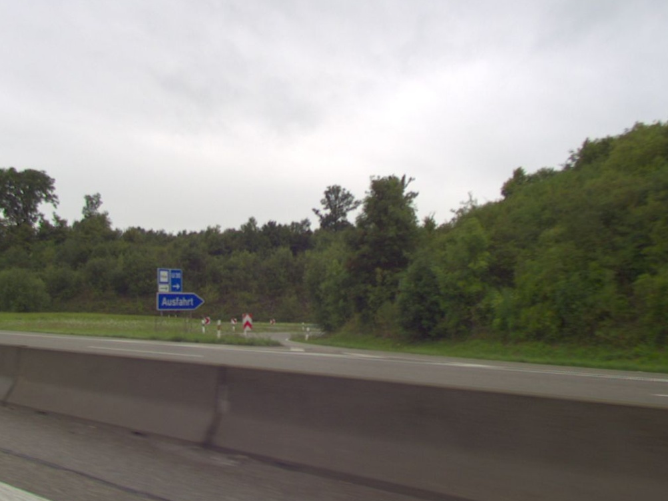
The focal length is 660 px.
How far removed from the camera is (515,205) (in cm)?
4221

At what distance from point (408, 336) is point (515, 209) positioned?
11134 mm

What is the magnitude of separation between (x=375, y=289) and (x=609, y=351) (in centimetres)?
1822

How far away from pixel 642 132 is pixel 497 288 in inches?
489

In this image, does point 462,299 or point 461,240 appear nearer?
point 462,299

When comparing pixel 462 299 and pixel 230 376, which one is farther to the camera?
pixel 462 299

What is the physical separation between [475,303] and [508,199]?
613 inches

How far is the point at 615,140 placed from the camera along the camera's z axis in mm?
40538

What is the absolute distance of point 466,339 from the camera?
1347 inches

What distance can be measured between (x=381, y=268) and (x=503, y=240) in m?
10.2

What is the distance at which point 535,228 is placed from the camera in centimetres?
3693

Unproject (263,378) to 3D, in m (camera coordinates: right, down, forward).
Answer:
(-1.48, 2.60, 13.72)

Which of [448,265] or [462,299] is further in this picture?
[448,265]

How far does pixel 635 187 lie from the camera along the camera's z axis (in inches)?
1325

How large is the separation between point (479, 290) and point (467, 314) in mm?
1333

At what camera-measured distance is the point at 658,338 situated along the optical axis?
26904mm

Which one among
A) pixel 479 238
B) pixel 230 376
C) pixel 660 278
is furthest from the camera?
pixel 479 238

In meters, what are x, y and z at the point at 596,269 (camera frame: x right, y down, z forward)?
(11.32, 0.87, 30.85)

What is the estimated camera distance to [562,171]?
47.7m

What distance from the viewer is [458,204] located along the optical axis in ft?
160

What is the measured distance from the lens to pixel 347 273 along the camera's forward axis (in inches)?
2135

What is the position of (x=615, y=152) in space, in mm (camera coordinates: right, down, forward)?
(15725, -5328, 40509)

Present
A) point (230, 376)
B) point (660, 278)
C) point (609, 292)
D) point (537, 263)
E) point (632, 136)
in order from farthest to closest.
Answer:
point (632, 136), point (537, 263), point (609, 292), point (660, 278), point (230, 376)
